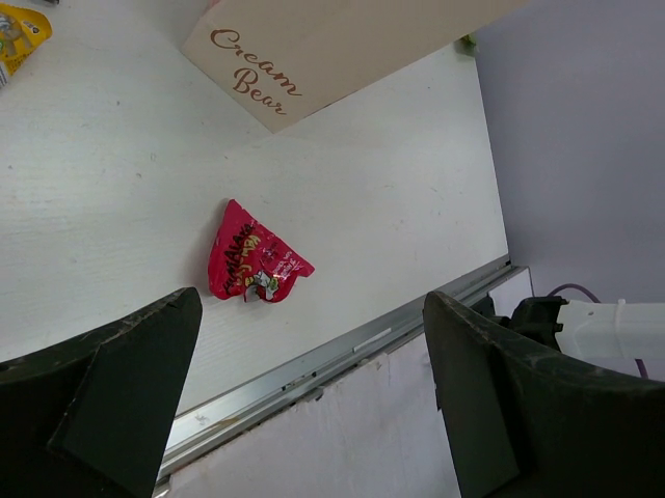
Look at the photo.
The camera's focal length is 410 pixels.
<question>Is the red-pink wrapper to the gripper's left or to its right?</question>
<answer>left</answer>
<question>Would moving the gripper 90 mm in its pointing direction leave it still before the red-pink wrapper? Reply YES or NO.</question>
<answer>YES.</answer>
